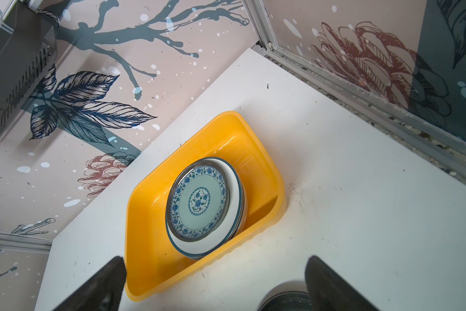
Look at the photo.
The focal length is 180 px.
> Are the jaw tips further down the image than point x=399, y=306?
nope
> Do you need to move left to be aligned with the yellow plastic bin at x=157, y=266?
yep
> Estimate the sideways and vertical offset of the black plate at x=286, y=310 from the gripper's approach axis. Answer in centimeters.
right by 9 centimeters; down by 19 centimeters
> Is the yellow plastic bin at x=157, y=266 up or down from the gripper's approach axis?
down
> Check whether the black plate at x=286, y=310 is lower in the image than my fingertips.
yep
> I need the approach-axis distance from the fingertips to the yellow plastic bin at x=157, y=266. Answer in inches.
8 inches
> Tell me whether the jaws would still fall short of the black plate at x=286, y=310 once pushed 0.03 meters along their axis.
yep
